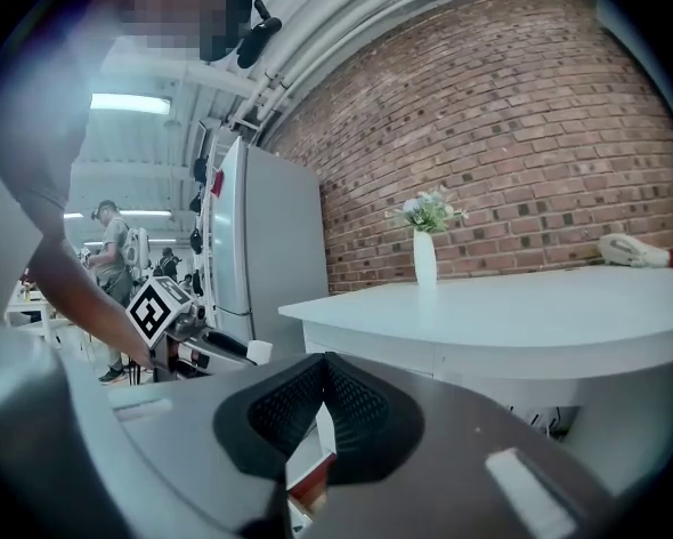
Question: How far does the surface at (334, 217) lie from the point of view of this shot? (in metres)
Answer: ~1.080 metres

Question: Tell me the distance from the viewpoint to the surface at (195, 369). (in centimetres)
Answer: ~17.3 centimetres

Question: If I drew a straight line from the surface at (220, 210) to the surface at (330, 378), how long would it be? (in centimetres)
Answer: ~100.9 centimetres

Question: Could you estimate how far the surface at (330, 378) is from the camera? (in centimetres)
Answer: ~9.4 centimetres

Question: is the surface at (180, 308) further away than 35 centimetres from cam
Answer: no

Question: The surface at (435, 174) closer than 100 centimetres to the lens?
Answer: yes

